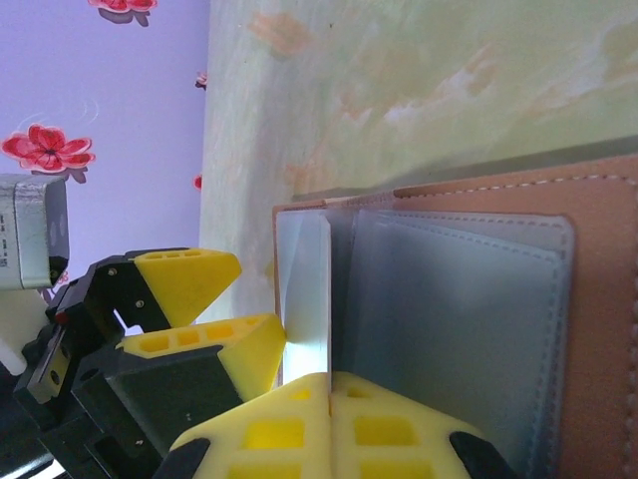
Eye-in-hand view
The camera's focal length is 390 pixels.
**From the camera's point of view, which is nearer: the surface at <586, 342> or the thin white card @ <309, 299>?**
Closer: the surface at <586, 342>

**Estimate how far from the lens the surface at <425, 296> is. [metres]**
0.093 m or so.

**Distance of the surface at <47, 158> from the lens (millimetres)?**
The depth is 583 mm.

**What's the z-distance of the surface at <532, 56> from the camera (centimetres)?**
It's roughly 7.1 cm from the lens.

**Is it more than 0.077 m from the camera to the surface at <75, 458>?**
yes

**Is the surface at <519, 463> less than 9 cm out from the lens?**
yes

